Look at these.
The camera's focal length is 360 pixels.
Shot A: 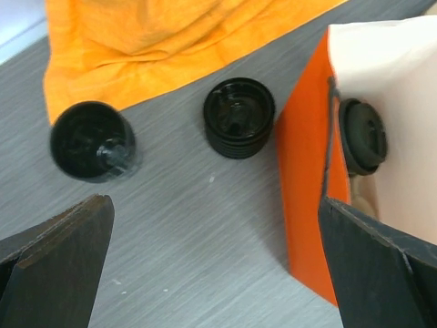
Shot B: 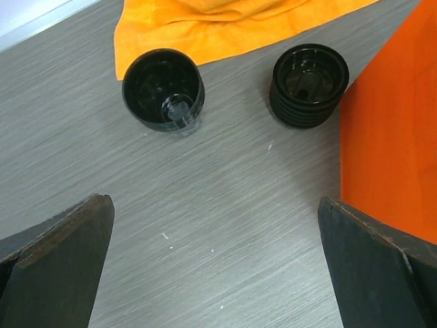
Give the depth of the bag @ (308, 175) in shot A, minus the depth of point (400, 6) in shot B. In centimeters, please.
-17.3 centimetres
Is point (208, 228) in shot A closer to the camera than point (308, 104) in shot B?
No
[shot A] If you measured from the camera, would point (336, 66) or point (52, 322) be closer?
Point (52, 322)
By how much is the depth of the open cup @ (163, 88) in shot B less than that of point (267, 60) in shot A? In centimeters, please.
7.0 centimetres
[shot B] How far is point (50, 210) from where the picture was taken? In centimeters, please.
50.8 centimetres
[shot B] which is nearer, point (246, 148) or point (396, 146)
Point (396, 146)
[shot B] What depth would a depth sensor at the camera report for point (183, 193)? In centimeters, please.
49.7 centimetres
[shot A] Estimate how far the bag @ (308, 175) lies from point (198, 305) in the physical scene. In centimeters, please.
25.2 centimetres
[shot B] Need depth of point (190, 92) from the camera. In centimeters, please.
46.9 centimetres
